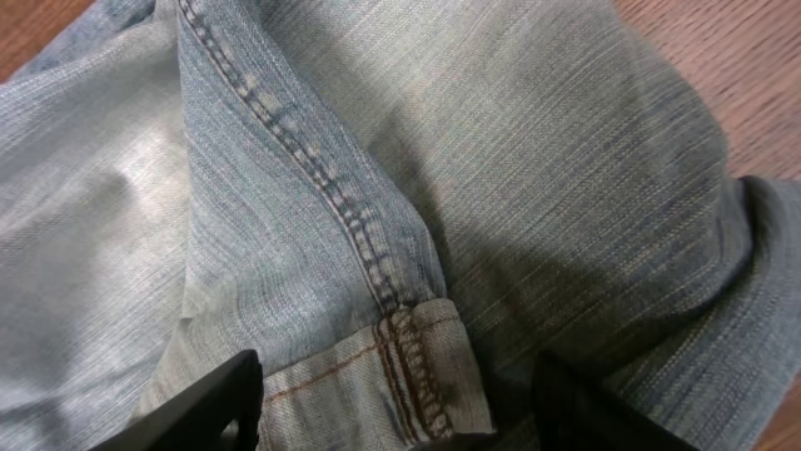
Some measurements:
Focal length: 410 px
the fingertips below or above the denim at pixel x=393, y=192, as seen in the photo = below
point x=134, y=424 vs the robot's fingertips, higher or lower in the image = lower
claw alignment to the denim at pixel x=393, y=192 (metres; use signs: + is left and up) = 0.001, 0.032
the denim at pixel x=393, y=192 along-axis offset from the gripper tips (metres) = 0.031
